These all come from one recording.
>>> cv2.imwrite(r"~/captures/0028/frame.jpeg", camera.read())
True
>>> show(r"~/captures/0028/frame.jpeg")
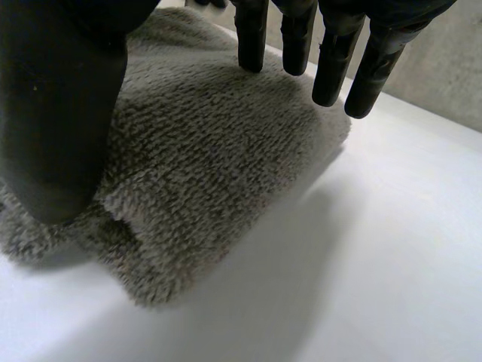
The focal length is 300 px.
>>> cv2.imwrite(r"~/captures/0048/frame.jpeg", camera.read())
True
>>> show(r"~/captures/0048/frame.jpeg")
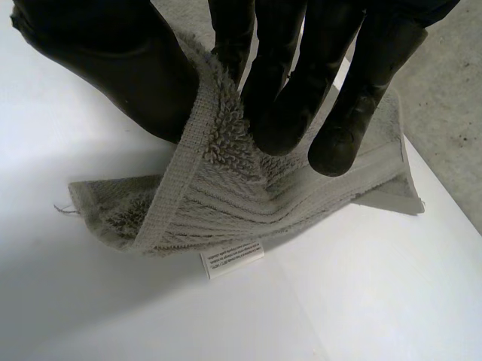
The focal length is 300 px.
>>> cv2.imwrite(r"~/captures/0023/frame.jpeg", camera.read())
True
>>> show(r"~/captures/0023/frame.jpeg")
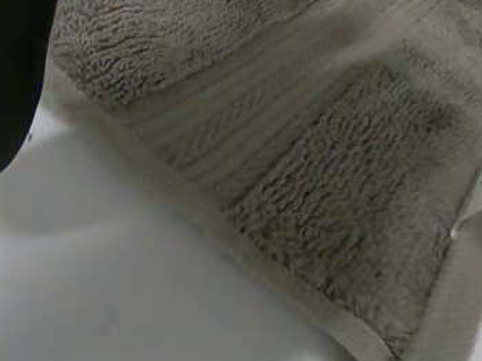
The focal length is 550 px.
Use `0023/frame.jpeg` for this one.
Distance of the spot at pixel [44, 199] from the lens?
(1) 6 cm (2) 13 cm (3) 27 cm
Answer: (2) 13 cm
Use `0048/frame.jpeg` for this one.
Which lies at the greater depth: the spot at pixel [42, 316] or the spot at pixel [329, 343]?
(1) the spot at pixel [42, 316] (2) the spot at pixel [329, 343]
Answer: (2) the spot at pixel [329, 343]
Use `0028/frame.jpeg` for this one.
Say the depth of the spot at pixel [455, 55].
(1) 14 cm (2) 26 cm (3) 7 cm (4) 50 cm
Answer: (4) 50 cm
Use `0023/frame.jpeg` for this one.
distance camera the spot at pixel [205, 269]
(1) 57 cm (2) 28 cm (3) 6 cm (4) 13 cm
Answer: (4) 13 cm
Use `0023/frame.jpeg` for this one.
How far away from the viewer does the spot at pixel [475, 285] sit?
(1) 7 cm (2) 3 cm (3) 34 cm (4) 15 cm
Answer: (4) 15 cm
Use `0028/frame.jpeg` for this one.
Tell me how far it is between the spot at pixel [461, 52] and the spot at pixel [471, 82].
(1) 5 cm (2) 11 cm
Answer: (1) 5 cm
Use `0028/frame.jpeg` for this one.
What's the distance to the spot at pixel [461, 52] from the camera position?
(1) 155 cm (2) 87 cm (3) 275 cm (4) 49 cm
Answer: (4) 49 cm
